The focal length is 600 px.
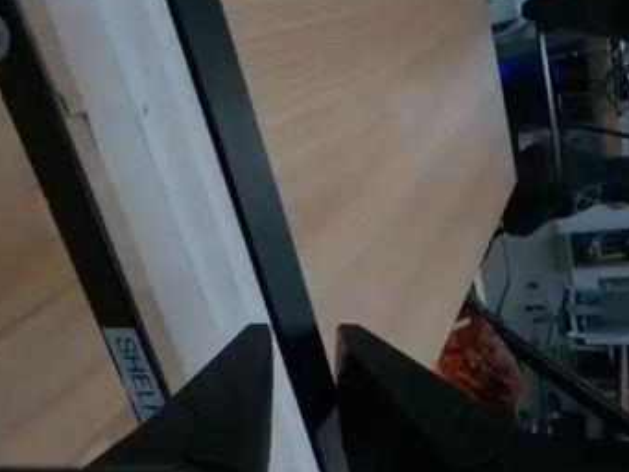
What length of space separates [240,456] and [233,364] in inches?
0.98

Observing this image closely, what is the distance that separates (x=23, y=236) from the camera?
9.63 inches

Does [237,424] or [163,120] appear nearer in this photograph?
[237,424]

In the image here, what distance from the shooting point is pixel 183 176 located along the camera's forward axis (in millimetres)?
101

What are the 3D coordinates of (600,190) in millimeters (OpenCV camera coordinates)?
(315, -50, 696)

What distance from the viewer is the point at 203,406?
0.071 meters

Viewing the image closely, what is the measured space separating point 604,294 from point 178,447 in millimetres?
4940

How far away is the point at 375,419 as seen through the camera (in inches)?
3.32

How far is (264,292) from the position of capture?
0.107 metres

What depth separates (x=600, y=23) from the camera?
1.418ft

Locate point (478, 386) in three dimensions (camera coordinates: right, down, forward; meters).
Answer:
(0.197, 0.183, 0.740)

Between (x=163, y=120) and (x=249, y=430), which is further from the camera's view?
(x=163, y=120)

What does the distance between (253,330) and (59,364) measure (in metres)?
0.194

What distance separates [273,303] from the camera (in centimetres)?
10.7

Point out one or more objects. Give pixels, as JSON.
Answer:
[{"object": "thin black frame bar", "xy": [286, 316]}]

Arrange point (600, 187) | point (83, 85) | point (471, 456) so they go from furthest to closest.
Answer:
point (600, 187), point (83, 85), point (471, 456)

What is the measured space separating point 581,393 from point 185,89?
79.8cm

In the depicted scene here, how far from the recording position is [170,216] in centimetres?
10.1
